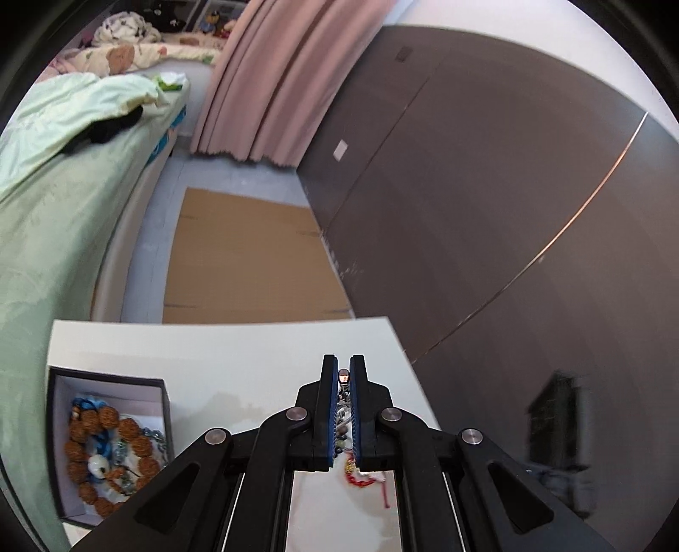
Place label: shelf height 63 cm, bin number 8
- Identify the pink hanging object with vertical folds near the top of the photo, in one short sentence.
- It is a pink curtain.
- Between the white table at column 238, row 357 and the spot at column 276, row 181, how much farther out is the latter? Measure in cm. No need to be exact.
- 117 centimeters
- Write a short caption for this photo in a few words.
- Robot gripper above a bedroom table
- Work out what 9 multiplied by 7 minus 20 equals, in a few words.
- It equals 43
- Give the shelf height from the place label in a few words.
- 63 cm
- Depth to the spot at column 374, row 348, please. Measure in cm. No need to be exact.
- 34 centimeters
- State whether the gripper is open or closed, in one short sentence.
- The gripper is nearly closed, with a beaded item between its fingers.
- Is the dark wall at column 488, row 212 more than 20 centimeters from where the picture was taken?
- Yes
